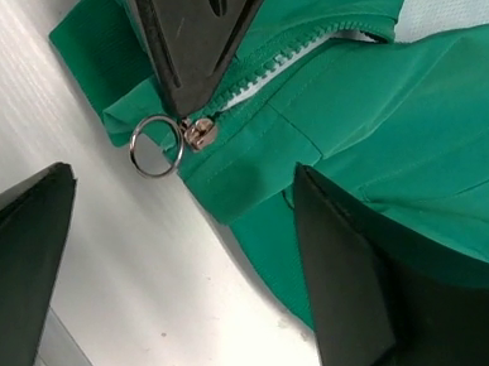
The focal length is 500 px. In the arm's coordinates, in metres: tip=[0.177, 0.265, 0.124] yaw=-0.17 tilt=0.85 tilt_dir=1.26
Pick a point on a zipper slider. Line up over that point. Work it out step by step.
Zipper slider: at (200, 133)
Where the gripper would land: (174, 166)
Offset right in the image ≈ 0.008 m
Offset up in the image ≈ 0.012 m
Image right, in the arm's axes = (cos(yaw), sin(yaw)) = (cos(-0.17), sin(-0.17)) = (0.986, -0.169)
Image up, in the arm's axes = (-sin(yaw), cos(yaw)) = (0.169, 0.986)
Move = offset right × image right + offset up × image up = 0.008 × (0.986, -0.169) + 0.012 × (0.169, 0.986) = (0.010, 0.010) m
Goal = tip + move = (0.177, 0.265) + (0.010, 0.010) = (0.187, 0.275) m
Length of the move = √(0.010² + 0.010²) = 0.014 m
Lined up already (within 0.02 m)? 0.014 < 0.02, so yes
